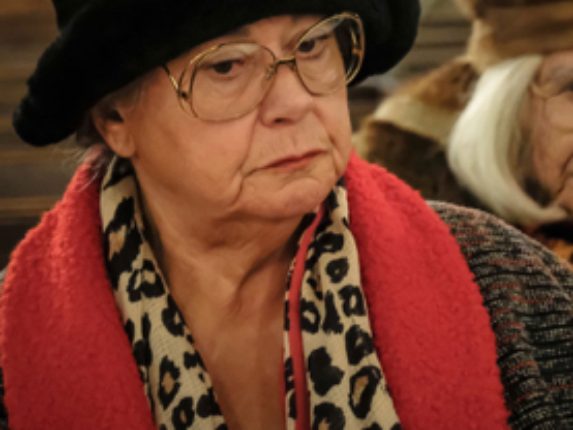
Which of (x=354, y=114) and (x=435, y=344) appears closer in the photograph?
(x=435, y=344)

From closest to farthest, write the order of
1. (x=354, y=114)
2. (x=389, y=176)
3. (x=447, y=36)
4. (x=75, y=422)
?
1. (x=75, y=422)
2. (x=389, y=176)
3. (x=354, y=114)
4. (x=447, y=36)

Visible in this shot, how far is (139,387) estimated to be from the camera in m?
1.08

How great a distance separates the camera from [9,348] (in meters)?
1.09

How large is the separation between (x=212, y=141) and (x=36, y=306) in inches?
8.5

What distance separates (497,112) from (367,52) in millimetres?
454

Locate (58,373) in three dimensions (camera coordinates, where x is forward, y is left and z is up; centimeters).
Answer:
(107, 20, -14)

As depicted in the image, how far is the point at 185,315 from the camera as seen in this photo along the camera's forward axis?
1186 millimetres

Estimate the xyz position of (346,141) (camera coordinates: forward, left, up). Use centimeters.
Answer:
(113, -6, 7)

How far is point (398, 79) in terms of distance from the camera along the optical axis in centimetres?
391

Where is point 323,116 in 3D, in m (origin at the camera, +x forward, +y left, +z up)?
(1.11, -0.03, 0.09)

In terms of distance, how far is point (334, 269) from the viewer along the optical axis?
3.75 feet

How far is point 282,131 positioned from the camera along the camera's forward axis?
1.10 meters

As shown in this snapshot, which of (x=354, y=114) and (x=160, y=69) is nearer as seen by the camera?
(x=160, y=69)

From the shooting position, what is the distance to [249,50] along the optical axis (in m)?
1.07

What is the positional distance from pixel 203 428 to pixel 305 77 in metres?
0.33

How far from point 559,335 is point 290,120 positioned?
1.06ft

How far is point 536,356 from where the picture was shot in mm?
1115

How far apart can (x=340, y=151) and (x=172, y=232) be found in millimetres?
187

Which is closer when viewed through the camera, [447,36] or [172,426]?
[172,426]

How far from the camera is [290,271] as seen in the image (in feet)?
3.83

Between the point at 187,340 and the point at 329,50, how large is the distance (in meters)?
0.30

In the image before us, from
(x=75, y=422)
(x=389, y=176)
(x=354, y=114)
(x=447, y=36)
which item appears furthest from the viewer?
(x=447, y=36)
